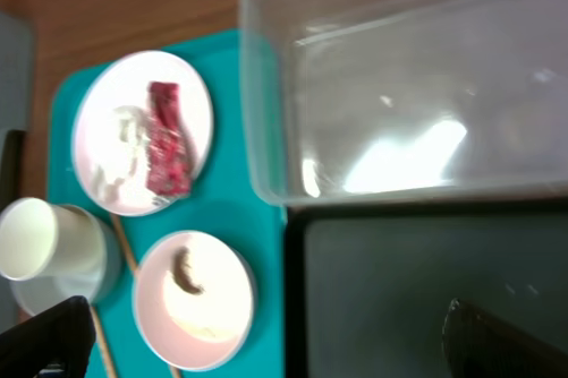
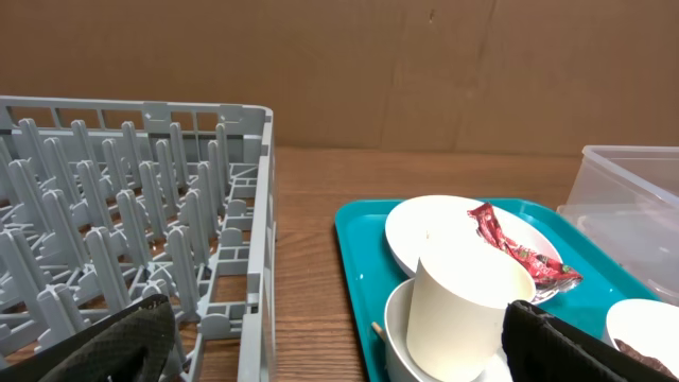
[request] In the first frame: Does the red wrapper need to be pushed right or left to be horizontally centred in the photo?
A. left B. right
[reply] B
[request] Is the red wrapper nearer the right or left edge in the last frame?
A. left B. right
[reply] B
